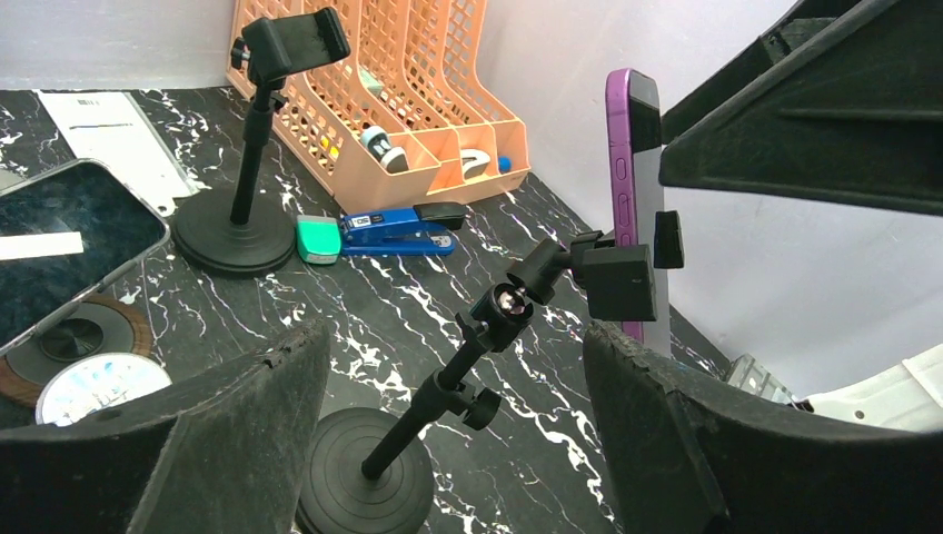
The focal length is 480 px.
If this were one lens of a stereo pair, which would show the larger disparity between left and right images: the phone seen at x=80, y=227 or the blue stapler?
the phone
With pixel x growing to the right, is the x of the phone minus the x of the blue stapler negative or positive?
negative
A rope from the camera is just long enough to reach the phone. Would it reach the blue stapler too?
no
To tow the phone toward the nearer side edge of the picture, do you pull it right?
no
